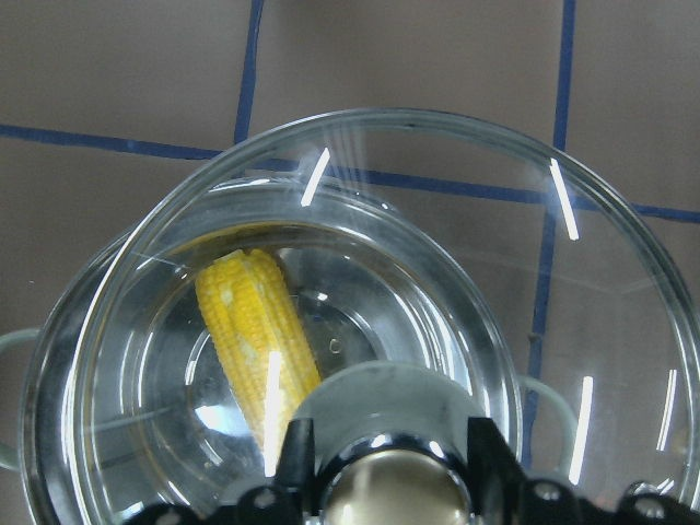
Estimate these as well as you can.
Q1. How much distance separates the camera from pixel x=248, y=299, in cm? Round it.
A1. 28 cm.

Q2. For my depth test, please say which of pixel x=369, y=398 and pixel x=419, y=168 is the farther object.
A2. Pixel x=419, y=168.

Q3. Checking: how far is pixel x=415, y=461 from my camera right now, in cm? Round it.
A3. 14 cm.

